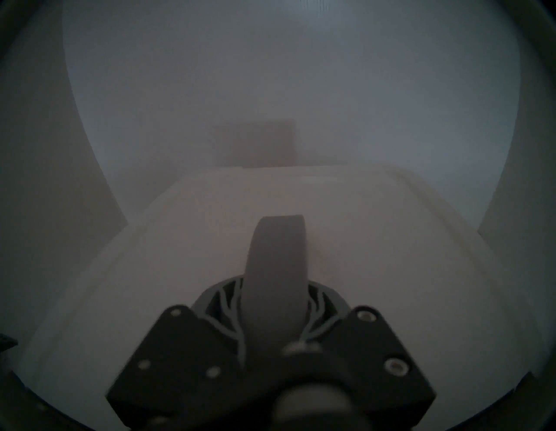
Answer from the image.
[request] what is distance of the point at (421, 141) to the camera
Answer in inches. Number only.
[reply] 14.7
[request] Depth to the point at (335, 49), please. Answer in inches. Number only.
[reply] 12.1
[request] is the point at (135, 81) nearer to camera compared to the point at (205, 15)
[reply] no
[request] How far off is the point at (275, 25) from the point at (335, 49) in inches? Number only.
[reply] 4.0
